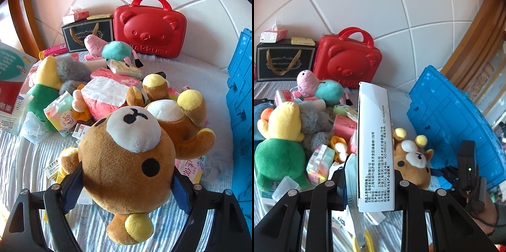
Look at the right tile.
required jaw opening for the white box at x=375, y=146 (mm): 24
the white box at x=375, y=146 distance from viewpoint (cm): 8.2
